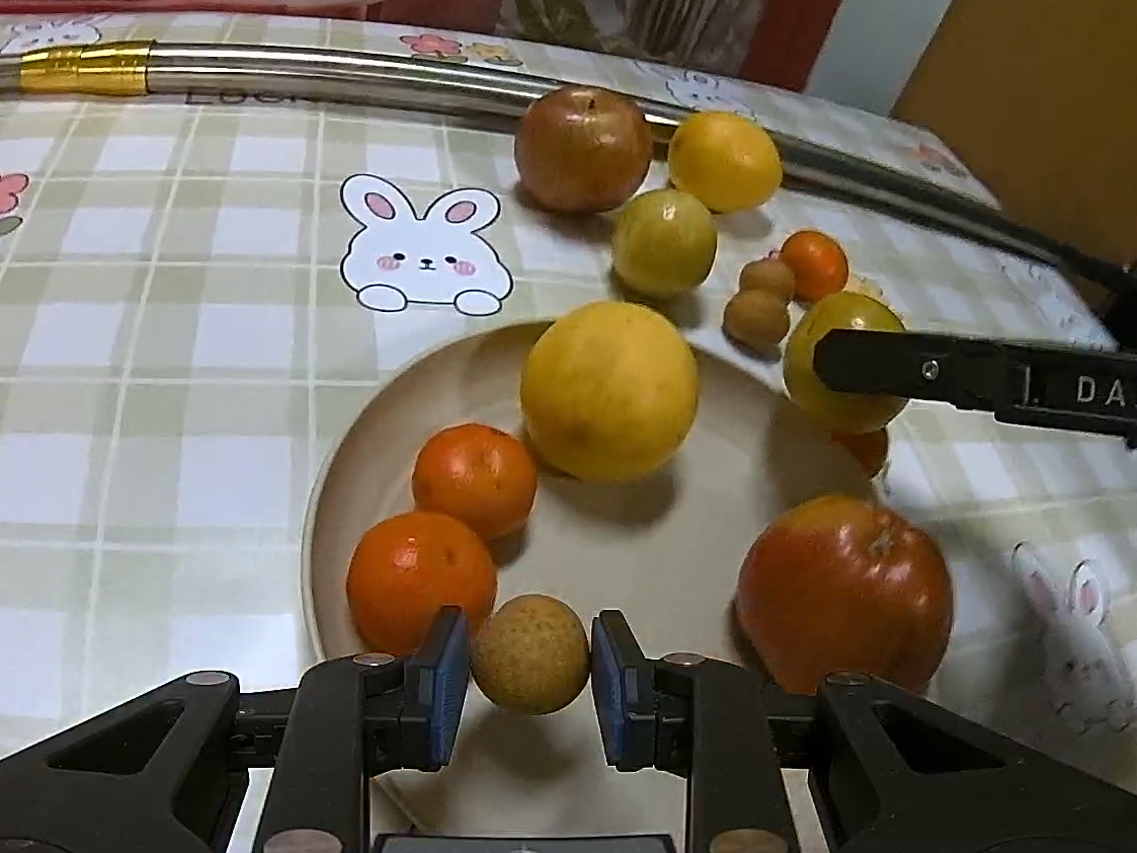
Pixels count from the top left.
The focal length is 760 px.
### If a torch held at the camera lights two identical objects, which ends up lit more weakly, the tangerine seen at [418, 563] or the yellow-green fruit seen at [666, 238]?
the yellow-green fruit

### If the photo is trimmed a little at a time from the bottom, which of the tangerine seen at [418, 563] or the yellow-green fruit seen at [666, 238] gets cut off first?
the tangerine

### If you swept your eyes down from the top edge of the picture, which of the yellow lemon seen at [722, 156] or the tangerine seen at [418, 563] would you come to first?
the yellow lemon

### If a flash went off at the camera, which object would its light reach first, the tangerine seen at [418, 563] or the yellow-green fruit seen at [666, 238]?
the tangerine

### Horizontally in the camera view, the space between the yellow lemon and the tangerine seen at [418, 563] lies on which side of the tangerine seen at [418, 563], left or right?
right

